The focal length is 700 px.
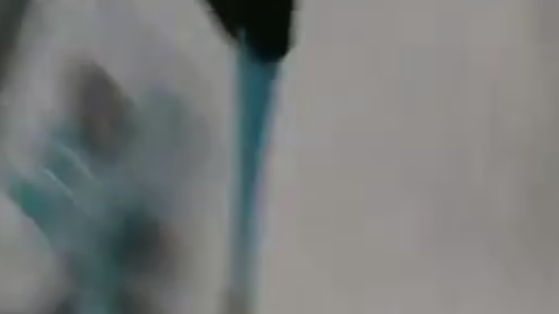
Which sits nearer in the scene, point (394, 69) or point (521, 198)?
point (521, 198)

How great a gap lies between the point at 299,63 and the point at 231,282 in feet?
0.43

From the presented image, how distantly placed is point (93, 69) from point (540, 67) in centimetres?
30.9

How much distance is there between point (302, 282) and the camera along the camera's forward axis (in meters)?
0.35

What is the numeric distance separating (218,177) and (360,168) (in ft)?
0.30

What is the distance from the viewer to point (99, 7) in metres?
0.54

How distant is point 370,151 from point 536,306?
12.2 cm

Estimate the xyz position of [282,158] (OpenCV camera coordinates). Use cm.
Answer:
(0.3, 0.1, 39.0)

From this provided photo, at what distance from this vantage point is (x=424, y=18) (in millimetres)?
377

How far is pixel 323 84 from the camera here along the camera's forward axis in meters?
0.40

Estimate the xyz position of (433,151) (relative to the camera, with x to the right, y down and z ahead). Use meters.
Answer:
(0.075, -0.003, 0.337)

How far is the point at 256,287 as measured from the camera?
36.2 centimetres

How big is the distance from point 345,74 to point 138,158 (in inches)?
5.38

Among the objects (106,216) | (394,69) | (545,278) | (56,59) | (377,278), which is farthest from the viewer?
(56,59)

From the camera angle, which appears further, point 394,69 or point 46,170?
point 46,170

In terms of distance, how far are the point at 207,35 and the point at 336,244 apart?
183 mm

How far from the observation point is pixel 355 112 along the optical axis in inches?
14.76

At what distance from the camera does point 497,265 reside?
0.29m

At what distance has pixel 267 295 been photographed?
0.36 metres

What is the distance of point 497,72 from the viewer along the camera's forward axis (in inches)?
13.22

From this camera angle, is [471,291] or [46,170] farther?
[46,170]

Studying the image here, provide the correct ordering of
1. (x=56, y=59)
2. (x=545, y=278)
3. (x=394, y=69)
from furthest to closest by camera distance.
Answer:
(x=56, y=59) → (x=394, y=69) → (x=545, y=278)

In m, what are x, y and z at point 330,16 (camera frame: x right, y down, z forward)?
(0.031, -0.081, 0.418)
